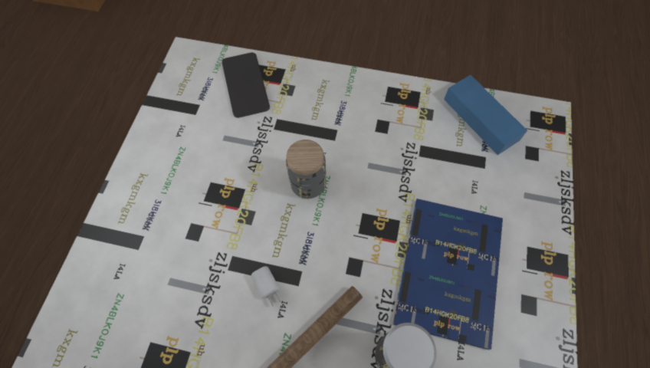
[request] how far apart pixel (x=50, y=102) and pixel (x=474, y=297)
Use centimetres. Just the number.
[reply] 193.6
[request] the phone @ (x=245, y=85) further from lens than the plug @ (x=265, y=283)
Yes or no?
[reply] Yes.
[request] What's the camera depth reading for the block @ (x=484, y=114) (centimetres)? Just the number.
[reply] 76.8
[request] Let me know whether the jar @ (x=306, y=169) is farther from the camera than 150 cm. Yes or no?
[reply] No.
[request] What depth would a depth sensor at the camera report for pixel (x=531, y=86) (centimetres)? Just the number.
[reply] 184.2
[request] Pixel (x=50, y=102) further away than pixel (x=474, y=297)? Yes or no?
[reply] Yes.
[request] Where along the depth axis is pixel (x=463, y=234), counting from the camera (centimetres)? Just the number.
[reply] 69.9
